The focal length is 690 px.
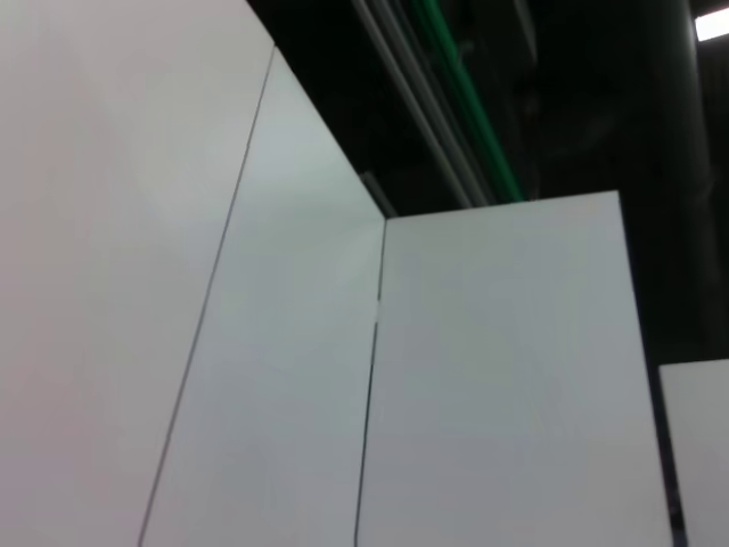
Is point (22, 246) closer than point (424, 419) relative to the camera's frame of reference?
Yes

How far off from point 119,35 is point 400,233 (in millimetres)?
755

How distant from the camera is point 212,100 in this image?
2.446 feet

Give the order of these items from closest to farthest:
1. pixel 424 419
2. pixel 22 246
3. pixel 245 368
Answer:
pixel 22 246, pixel 245 368, pixel 424 419

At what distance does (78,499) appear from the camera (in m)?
0.51

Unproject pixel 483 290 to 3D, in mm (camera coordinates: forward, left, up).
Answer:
(1148, -210, -22)

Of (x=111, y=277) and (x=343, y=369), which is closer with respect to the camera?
(x=111, y=277)

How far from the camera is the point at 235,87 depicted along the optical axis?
79.7cm

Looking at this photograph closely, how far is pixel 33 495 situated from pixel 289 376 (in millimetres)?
389

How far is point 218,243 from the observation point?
723 millimetres

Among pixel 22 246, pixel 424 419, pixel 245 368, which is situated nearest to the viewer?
pixel 22 246

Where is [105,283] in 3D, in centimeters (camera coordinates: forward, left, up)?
(55.5, 20.0, -0.5)

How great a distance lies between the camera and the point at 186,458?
0.62 m

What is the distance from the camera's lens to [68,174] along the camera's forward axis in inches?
20.91

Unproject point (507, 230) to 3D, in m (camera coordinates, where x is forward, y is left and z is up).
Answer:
(1.218, -0.264, 0.081)

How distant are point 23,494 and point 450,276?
833 mm

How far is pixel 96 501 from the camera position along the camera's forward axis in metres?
0.52

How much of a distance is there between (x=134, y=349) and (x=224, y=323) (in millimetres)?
146

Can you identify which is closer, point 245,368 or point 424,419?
point 245,368

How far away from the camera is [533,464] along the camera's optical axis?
0.94 meters

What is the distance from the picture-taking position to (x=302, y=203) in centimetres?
94.6

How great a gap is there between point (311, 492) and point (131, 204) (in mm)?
427

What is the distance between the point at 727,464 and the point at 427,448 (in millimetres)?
646
